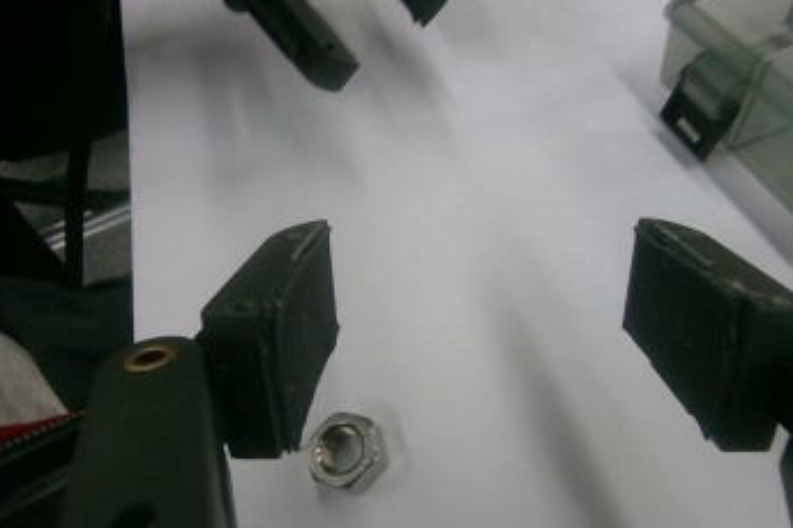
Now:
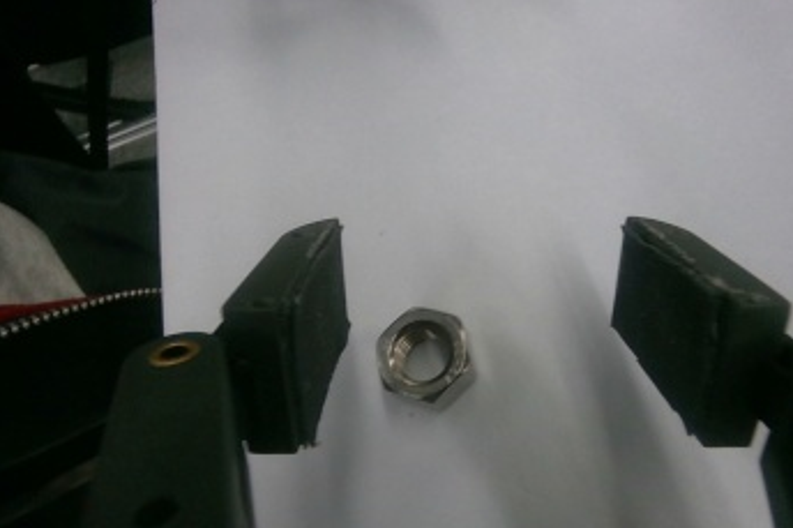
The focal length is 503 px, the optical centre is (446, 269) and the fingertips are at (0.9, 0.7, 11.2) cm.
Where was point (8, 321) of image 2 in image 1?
[4, 442]
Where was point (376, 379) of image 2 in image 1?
[308, 471]
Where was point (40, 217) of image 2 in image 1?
[24, 339]
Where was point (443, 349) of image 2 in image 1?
[360, 443]
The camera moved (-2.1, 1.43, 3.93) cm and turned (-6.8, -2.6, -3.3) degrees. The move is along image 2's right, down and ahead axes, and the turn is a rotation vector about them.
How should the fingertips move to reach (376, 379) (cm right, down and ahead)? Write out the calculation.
In image 1: (308, 471)
Lens distortion: small
Corrected for the turn = (308, 471) rotated by (6.8, 2.6, 3.3) degrees = (328, 396)
Shift in x = 328 - 376 = -48 px
Pixels from centre = 328 - 446 = -118 px
Depth = (focal length * move right - pixels from centre * move ahead) / shift = (503 * (-2.1) - (-118) * 3.93) / (-48) = (-1056.3 - (-463.74)) / (-48) = -592.56 / (-48) = 12.3 cm
Right of the camera = (x - centre x) * depth / focal length = (376 - 446) * 12.3 / 503 = -1.7 cm
Down from the camera = (y - centre y) * depth / focal length = (379 - 269) * 12.3 / 503 = 2.7 cm
From the fingertips = (right, down, depth) - fingertips = (-1.7, 2.7, 12.3) - (0.9, 0.7, 11.2) = (-2.6, 2.0, 1.1) cm
Between the fingers? no
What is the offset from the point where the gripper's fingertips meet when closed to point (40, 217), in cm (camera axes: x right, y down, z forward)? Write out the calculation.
In image 1: (24, 339)
Lens distortion: small
Corrected for the turn = (24, 339) rotated by (6.8, 2.6, 3.3) degrees = (63, 255)
Shift in y = 255 - 217 = 38 px
Pixels from centre = 255 - 269 = -14 px
Depth = (focal length * move down - pixels from centre * move ahead) / shift = (503 * 1.43 - (-14) * 3.93) / 38 = (719.29 - (-55.02)) / 38 = 774.31 / 38 = 20.4 cm
Right of the camera: about -16.7 cm
Down from the camera: about -2.1 cm
From the fingertips = (right, down, depth) - fingertips = (-16.7, -2.1, 20.4) - (0.9, 0.7, 11.2) = (-17.6, -2.8, 9.2) cm
Between the fingers? no
